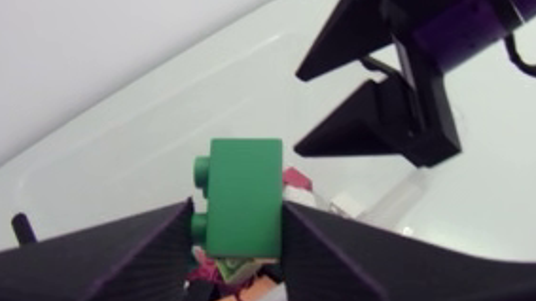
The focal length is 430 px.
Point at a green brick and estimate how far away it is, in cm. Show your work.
Pixel: (237, 173)
Edges: (237, 139), (237, 256)
Apparent span = 256 - 139 = 117 px
Actual span ≈ 2.9 cm
Distance = focal length × actual span / apparent span = 430 × 2.9 / 117 = 10.7 cm
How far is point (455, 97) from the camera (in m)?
0.532
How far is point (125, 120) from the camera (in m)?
0.319
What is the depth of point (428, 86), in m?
0.198
